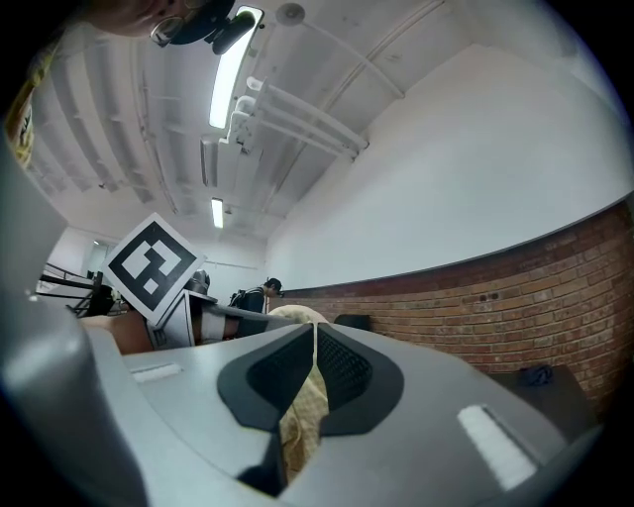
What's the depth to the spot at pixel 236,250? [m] Roughly 4.091 metres from the viewpoint.
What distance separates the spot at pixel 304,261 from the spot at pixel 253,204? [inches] ~76.0 inches
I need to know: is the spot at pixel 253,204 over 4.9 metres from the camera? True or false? False
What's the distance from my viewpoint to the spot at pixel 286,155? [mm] 2017 millimetres or so.
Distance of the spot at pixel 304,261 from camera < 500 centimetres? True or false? True
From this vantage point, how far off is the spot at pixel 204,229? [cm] Depth: 377.1 centimetres.
